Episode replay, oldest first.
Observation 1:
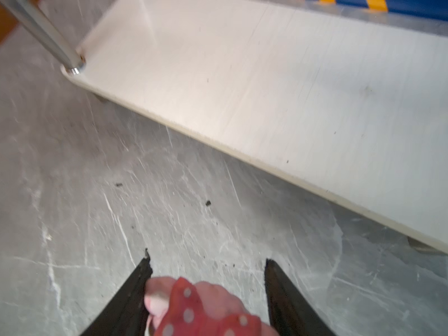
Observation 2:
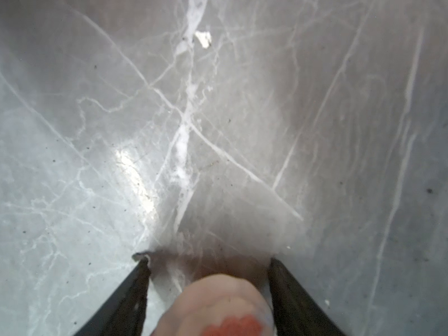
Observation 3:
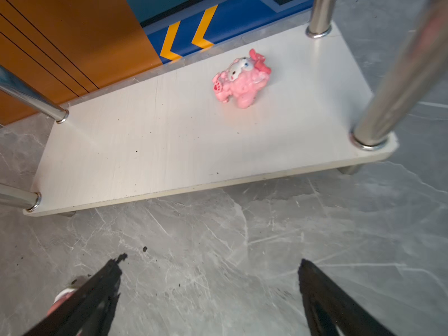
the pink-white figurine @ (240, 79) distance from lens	8.3 inches
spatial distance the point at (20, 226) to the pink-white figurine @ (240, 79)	19.8 inches
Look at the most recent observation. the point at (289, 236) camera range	9.4 inches
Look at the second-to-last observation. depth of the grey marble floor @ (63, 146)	3.4 inches
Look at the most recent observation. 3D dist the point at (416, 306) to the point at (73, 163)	17.9 inches
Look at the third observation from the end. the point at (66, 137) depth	11.4 inches
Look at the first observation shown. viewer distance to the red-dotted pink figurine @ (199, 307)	3.1 inches
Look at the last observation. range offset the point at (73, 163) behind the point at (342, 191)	1.8 inches
